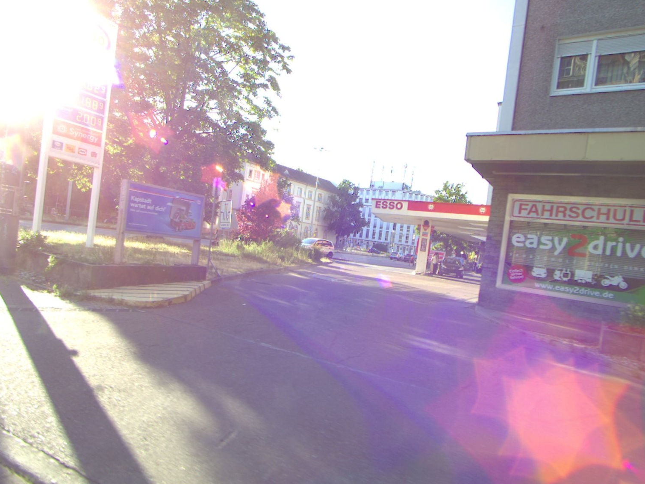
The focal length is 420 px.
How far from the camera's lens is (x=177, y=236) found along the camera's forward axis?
854cm

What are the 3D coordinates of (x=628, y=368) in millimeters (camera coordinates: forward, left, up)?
(5975, -4295, -1715)

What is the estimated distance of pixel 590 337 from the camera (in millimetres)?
8444

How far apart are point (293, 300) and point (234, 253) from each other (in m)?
10.9

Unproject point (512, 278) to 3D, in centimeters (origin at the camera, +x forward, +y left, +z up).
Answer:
(1105, -493, -92)

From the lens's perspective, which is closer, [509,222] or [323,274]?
[509,222]

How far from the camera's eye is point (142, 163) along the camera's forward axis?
18674mm

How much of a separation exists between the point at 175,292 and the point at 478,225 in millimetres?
24476

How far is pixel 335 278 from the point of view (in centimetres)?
1624

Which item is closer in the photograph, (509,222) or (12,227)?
(12,227)

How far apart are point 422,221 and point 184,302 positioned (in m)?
23.1

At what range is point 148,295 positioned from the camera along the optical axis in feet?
22.2

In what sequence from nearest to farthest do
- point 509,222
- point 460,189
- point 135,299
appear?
point 135,299
point 509,222
point 460,189

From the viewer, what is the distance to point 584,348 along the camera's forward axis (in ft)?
22.1

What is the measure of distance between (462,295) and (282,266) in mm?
6911

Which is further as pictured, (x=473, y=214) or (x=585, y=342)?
(x=473, y=214)

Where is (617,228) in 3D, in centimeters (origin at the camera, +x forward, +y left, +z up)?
(999, -688, 29)

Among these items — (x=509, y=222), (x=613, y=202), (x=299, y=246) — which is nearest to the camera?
(x=613, y=202)

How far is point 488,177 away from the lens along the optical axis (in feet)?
39.6

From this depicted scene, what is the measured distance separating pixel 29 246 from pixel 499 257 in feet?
35.5

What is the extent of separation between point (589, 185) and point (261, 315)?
8.52 metres

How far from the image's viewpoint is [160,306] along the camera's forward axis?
6367mm

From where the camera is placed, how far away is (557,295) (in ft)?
34.3
